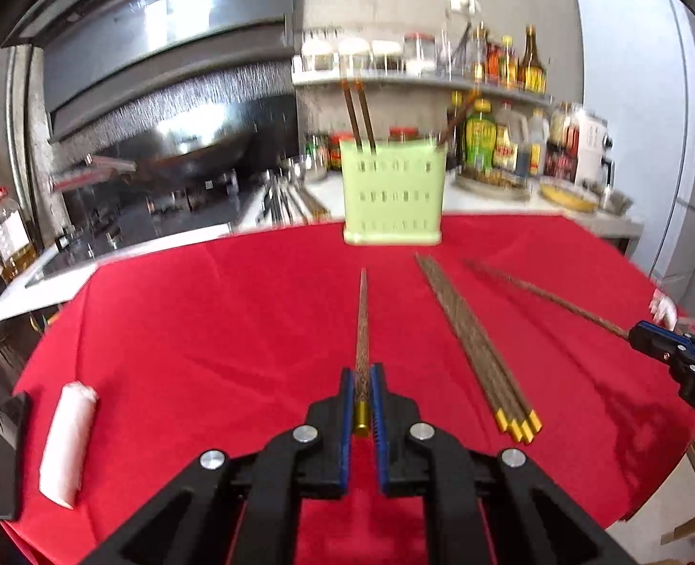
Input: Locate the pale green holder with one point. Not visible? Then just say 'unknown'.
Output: <392, 193>
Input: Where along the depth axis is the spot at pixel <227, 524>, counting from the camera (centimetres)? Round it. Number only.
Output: 5
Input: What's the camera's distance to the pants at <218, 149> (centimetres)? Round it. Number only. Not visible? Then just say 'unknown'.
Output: unknown
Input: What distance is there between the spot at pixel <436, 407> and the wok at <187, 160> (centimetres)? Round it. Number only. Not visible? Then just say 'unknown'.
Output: 58
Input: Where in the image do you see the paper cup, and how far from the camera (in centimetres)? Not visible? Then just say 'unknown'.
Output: unknown
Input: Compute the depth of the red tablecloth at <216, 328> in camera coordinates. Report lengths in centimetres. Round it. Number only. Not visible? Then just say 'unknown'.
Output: 28
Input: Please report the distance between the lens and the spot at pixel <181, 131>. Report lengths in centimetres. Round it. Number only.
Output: 71
